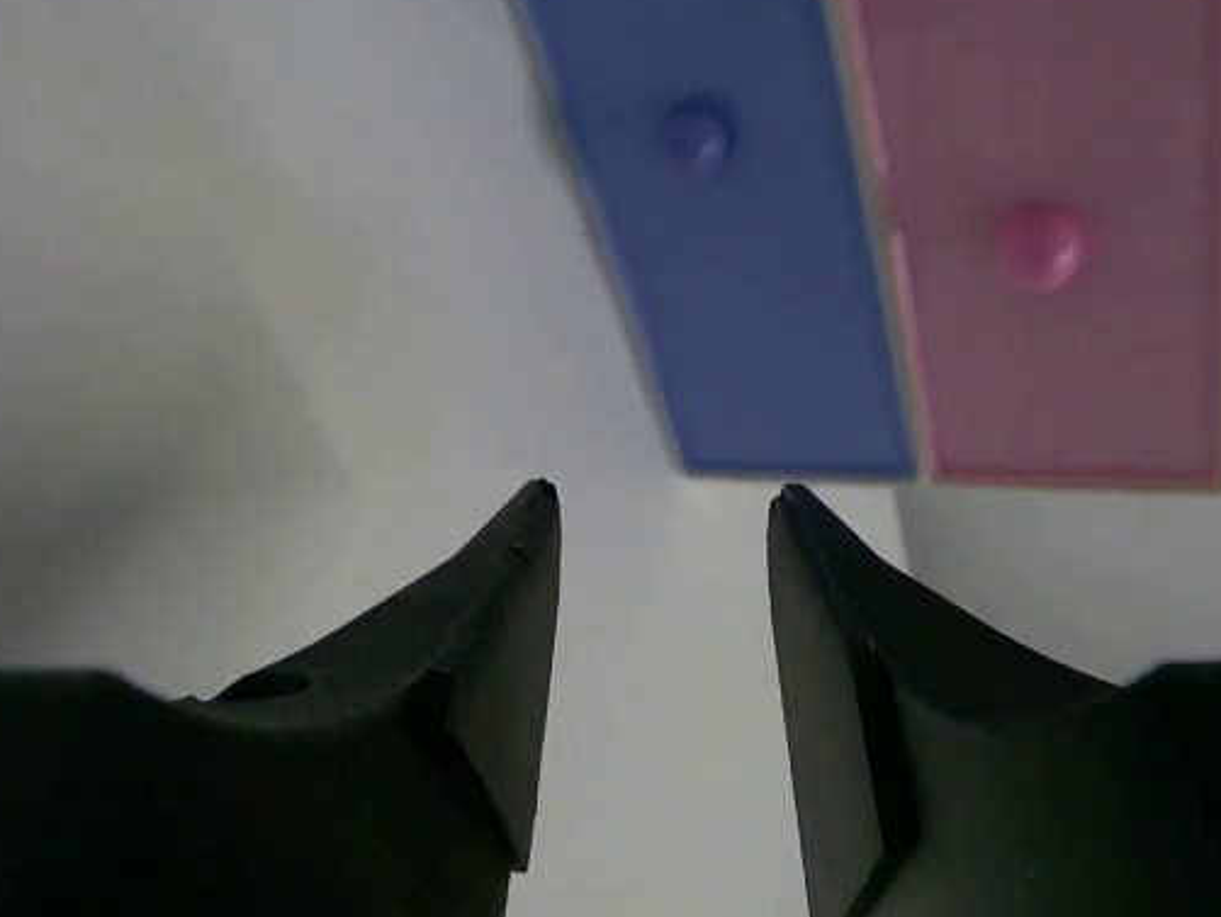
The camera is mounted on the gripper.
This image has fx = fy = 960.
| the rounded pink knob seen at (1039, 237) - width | 1.8 cm |
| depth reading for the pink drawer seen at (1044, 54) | 20.3 cm |
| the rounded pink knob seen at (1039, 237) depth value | 22.2 cm |
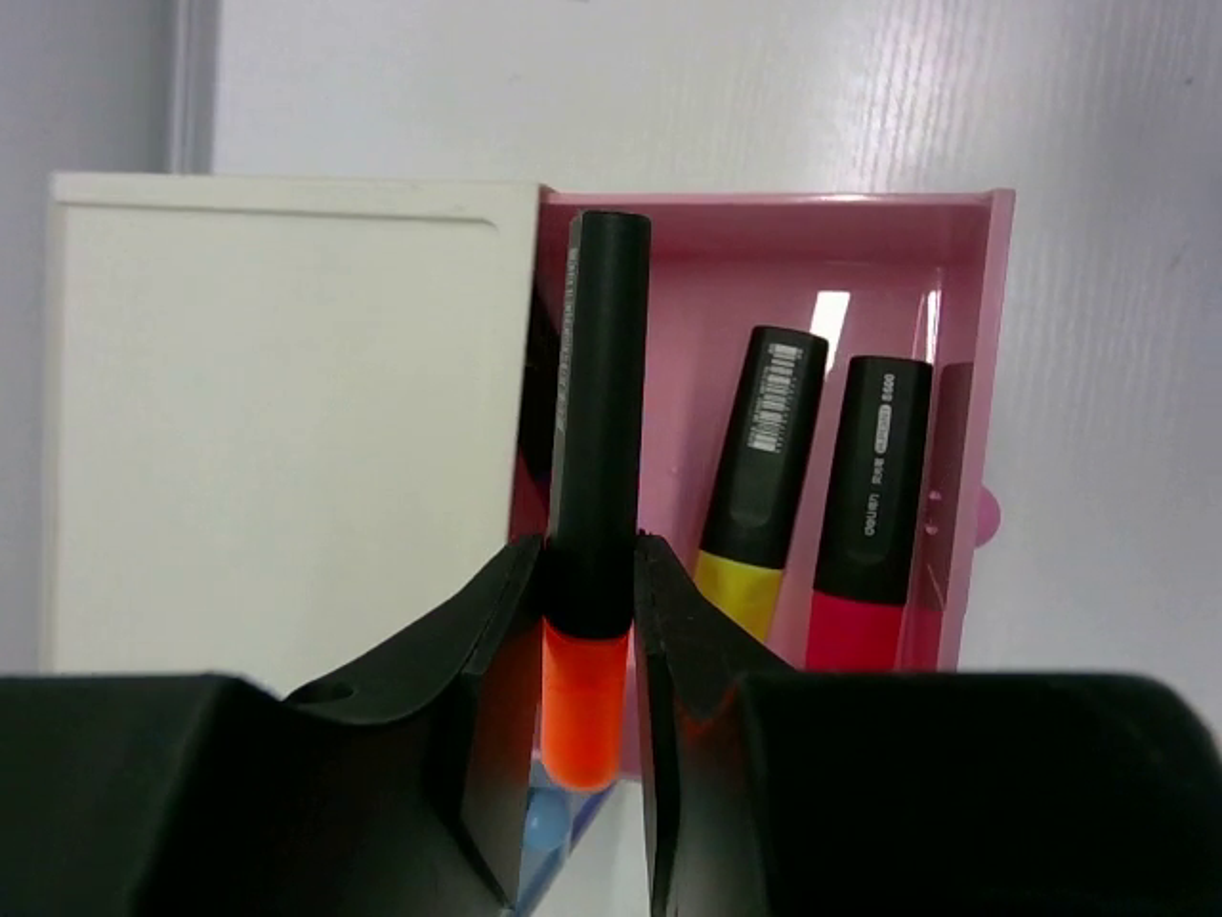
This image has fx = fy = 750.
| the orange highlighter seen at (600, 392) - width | 1.5 cm |
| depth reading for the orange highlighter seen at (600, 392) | 12.9 cm |
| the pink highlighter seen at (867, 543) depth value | 21.8 cm |
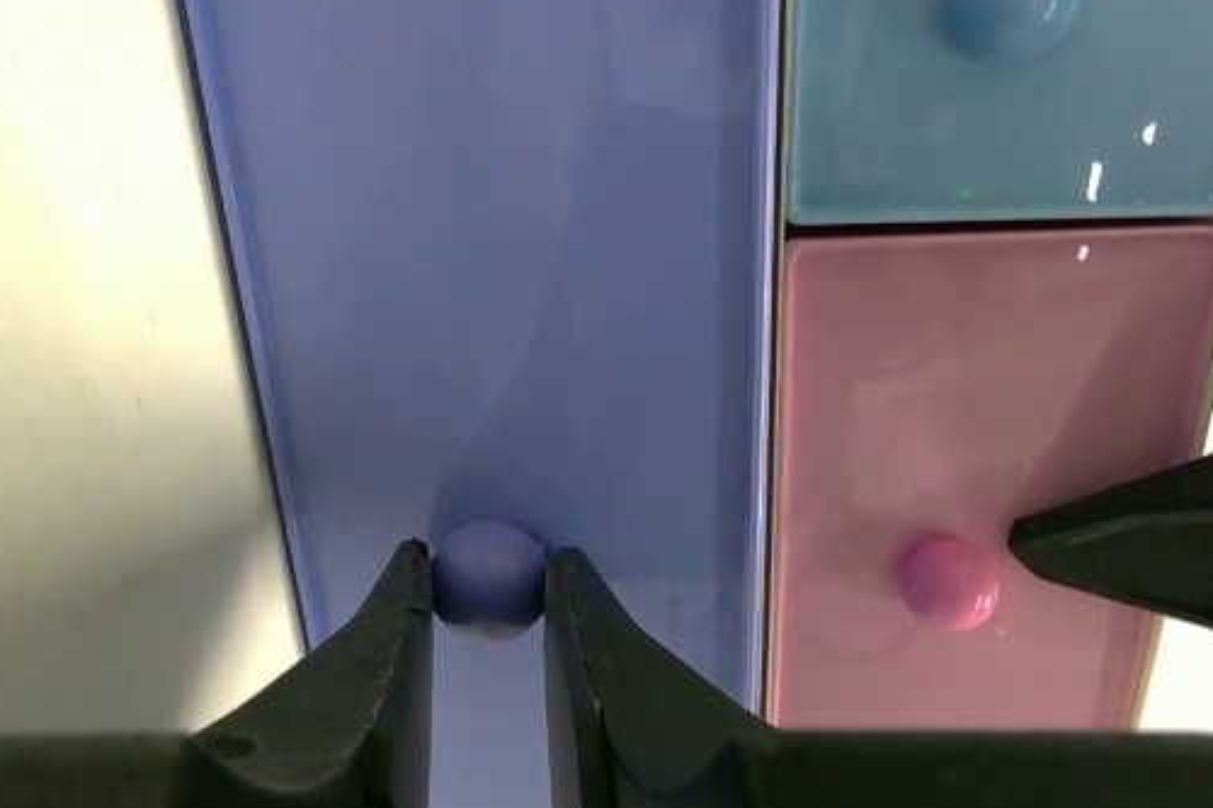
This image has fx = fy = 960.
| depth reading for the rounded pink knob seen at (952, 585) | 19.2 cm |
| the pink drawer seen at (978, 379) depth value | 17.9 cm |
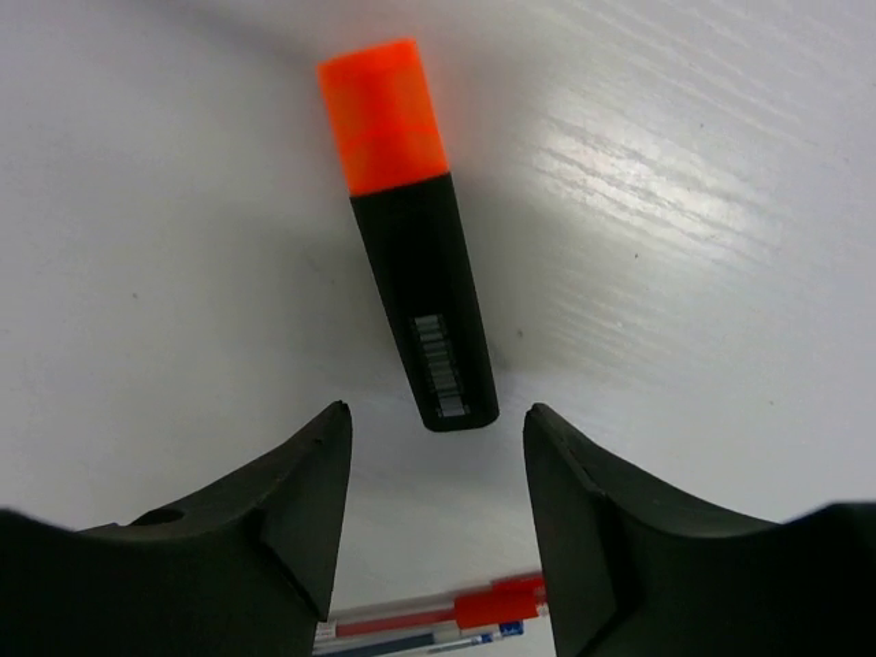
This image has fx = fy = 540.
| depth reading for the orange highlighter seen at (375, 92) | 12.3 cm |
